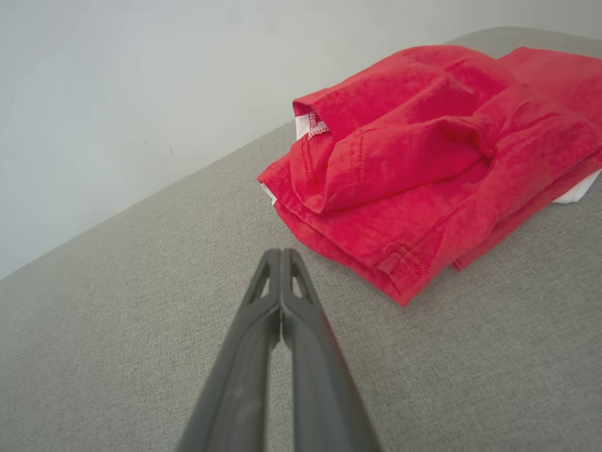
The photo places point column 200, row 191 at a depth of 0.368 metres.
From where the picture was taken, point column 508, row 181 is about 0.155 metres away.
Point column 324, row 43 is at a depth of 0.537 metres.
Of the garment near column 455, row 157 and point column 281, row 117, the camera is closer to the garment near column 455, row 157.
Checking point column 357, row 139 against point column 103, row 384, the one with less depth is point column 357, row 139.
